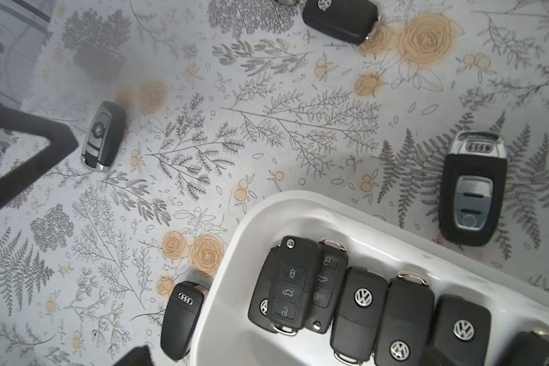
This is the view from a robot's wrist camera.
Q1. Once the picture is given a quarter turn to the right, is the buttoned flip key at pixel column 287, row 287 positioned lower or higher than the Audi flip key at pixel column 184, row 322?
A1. lower

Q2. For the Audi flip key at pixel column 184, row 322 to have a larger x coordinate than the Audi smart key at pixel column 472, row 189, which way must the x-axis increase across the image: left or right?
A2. left

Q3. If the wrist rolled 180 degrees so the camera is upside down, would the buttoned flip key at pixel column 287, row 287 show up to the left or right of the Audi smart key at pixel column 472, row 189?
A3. right

